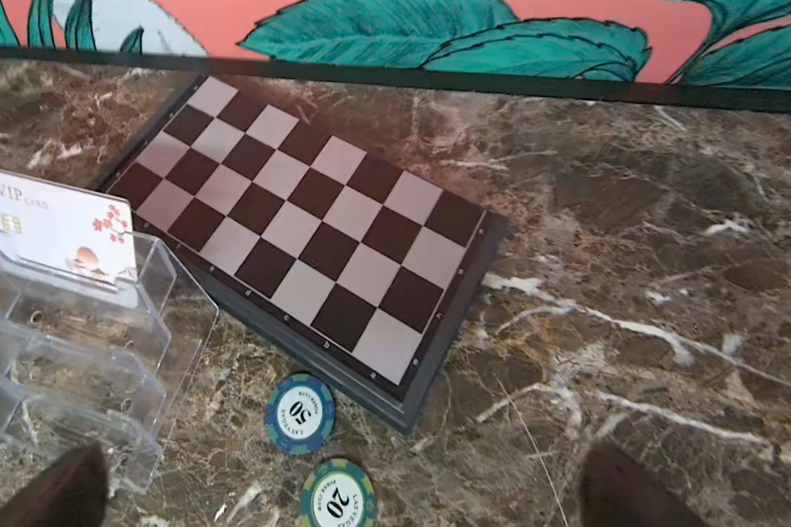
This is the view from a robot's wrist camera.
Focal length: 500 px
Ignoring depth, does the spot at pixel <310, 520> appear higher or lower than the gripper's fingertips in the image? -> lower
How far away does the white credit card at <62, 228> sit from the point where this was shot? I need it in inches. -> 9.7
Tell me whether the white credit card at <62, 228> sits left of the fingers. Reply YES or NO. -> YES
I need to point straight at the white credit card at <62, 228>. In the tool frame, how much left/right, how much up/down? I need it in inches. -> left by 5.3 / down by 1.5
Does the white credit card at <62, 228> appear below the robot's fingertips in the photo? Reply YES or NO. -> NO
